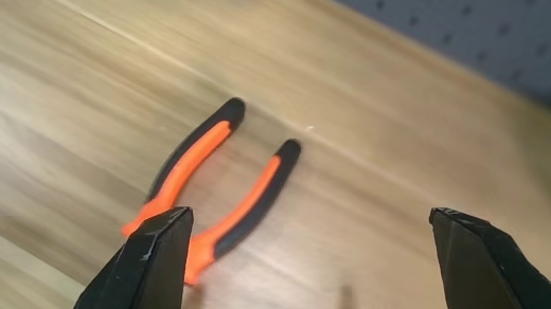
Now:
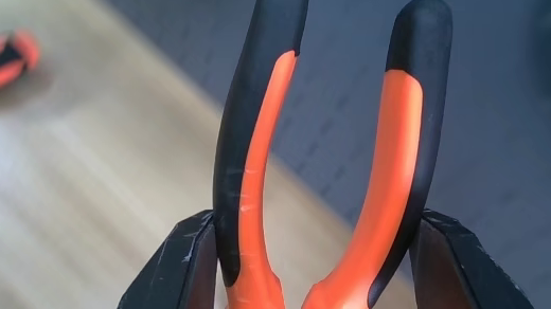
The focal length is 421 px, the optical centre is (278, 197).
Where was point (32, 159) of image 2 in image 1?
[14, 19]
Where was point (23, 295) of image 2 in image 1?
[47, 134]
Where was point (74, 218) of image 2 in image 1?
[70, 61]
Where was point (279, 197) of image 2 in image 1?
out of view
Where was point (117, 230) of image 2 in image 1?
[113, 62]
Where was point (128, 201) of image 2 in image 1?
[116, 34]
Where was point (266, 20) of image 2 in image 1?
moved
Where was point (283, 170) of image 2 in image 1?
out of view
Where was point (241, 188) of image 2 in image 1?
moved
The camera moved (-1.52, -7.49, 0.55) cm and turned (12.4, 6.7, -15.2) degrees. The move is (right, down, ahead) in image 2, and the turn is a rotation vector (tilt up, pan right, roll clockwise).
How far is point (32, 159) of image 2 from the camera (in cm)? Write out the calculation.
Match in image 1: (14, 19)
Lens distortion: small
Without the rotation = (14, 19) rotated by (-12.4, -6.7, 15.2) degrees = (12, 42)
Shift in y = 42 - 159 = -117 px
Pixels from centre = 42 - 197 = -155 px
Depth = (focal length × move down - pixels from centre × move ahead) / shift = (421 × (-7.49) - (-155) × 0.55) / (-117) = (-3153.29 - (-85.25)) / (-117) = -3068.04 / (-117) = 26.2 cm
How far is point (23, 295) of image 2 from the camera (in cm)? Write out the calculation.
Match in image 1: (47, 134)
Lens distortion: small
Without the rotation = (47, 134) rotated by (-12.4, -6.7, 15.2) degrees = (0, 156)
Shift in y = 156 - 295 = -139 px
Pixels from centre = 156 - 197 = -41 px
Depth = (focal length × move down - pixels from centre × move ahead) / shift = (421 × (-7.49) - (-41) × 0.55) / (-139) = (-3153.29 - (-22.55)) / (-139) = -3130.74 / (-139) = 22.5 cm
